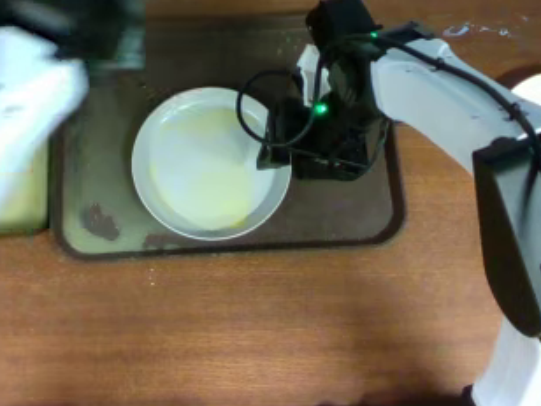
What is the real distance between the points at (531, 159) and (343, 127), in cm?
30.8
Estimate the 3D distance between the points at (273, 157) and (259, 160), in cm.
7.2
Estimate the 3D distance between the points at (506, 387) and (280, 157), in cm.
31.0
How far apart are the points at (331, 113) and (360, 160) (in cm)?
8.1
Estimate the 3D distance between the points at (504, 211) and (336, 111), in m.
0.326
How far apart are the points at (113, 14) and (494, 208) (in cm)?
26.5
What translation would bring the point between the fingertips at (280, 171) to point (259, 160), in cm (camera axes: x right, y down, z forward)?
-2.5, -1.3, -1.6
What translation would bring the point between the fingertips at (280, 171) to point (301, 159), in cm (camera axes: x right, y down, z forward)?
1.4, -2.1, -8.0
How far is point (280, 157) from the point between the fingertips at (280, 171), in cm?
8.8
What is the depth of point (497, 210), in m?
0.495
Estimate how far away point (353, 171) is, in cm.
86.5
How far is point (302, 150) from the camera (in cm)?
82.1
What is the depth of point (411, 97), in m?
0.633
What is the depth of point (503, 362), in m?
0.618
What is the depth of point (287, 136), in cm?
82.1
